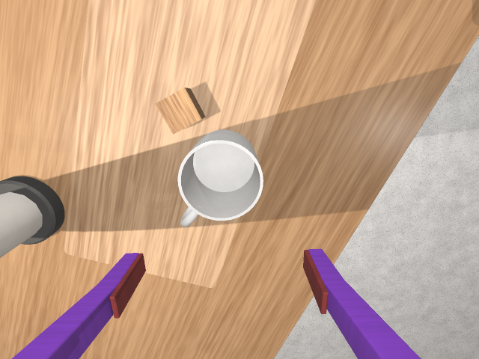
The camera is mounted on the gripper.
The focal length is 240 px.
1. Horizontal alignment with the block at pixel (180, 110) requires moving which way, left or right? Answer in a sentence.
To line up with the block at pixel (180, 110), the gripper must shift left.
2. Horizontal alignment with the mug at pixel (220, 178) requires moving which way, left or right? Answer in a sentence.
To line up with the mug at pixel (220, 178), the gripper must shift left.
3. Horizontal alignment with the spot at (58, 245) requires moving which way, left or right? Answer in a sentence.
To line up with the spot at (58, 245), the gripper must shift left.
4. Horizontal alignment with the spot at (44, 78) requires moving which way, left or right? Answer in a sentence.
To line up with the spot at (44, 78), the gripper must shift left.
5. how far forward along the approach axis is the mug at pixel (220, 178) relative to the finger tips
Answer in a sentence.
Projected onto the approach axis, the distance from the fingertips to the mug at pixel (220, 178) comes to 19.3 centimetres.
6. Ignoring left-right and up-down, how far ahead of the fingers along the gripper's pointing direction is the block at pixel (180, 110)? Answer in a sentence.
Looking down the gripper's axis, the fingertips are behind the block at pixel (180, 110) by 15.9 centimetres.
